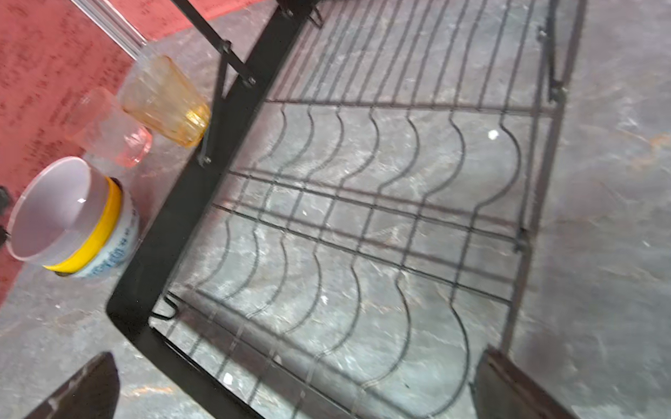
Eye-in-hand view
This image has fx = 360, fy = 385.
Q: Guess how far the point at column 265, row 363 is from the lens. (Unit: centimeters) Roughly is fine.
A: approx. 30cm
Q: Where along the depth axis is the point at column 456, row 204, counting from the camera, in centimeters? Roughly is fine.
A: approx. 29cm
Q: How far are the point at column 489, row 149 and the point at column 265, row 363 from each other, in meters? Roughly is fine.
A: approx. 0.23m
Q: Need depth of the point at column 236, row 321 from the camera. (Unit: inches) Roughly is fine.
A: approx. 13in
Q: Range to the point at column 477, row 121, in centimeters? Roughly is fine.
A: approx. 30cm
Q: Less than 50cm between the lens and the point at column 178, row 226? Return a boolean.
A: true
